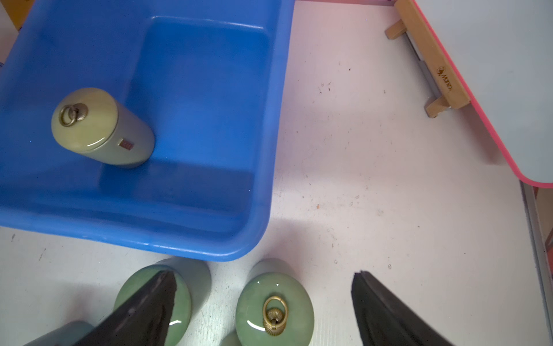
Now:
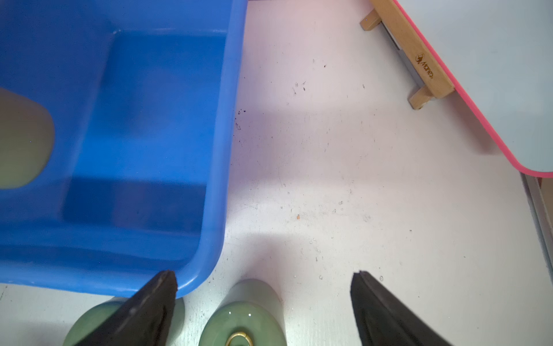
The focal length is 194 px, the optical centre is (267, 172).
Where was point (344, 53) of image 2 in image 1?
[368, 58]
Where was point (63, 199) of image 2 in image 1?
[100, 173]
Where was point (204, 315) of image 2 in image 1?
[229, 287]
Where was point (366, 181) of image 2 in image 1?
[381, 179]
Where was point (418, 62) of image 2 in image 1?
[439, 74]
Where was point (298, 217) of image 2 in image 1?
[318, 207]
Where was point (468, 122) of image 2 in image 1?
[477, 134]
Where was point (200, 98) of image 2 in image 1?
[231, 89]
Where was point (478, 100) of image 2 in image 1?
[491, 114]
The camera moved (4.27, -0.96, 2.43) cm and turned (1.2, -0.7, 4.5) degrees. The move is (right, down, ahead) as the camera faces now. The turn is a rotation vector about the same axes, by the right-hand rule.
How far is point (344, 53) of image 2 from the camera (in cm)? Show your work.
In image 1: (368, 58)
Lens distortion: small, but non-square pixels can throw off triangulation
Depth ≈ 33.9 cm
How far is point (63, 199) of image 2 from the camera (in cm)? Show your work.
In image 1: (100, 173)
Lens distortion: small
With the camera's turn undone = (100, 173) rotated by (-1.2, 0.7, -4.5) degrees = (105, 190)
Parallax in x = 105 − 63 = 42 px
Pixels from centre = 105 − 267 = -162 px
Depth = (focal length × move right − pixels from centre × move ahead) / parallax = (194 × 4.27 − (-162) × 2.43) / 42 = (828.38 − (-393.66)) / 42 = 1222.04 / 42 = 29.1 cm
